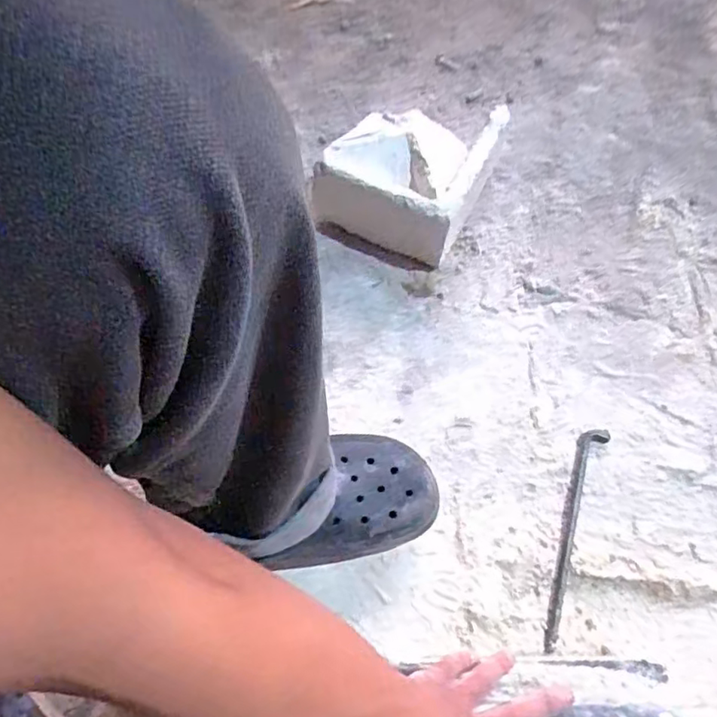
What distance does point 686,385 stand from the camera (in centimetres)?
69.5

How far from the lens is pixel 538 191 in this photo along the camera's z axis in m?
0.831

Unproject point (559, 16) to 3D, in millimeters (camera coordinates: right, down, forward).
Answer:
(333, -567, 983)

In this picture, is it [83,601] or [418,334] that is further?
[418,334]

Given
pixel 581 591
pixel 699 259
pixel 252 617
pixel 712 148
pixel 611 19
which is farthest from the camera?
pixel 611 19

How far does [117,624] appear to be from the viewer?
167mm

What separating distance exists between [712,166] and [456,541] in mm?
661

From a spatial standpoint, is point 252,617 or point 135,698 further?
point 252,617

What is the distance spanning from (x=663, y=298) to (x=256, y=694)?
0.717 meters

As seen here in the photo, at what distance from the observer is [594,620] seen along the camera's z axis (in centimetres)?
58.8

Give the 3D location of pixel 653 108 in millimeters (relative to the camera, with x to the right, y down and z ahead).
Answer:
(443, -376, 889)

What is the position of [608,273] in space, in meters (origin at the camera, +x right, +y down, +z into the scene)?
(0.321, -0.109, 0.761)

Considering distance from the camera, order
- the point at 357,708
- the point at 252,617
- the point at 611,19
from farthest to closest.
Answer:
the point at 611,19, the point at 357,708, the point at 252,617

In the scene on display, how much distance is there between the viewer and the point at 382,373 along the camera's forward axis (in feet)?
2.209

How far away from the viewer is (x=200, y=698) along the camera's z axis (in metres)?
0.186

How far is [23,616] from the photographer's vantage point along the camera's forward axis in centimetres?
15.4

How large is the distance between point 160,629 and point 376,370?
512 mm

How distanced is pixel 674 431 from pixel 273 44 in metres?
0.832

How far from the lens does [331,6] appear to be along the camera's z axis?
0.983 metres

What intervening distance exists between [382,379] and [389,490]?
151mm

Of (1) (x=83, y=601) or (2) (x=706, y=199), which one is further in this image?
(2) (x=706, y=199)

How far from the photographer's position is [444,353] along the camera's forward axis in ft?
2.252
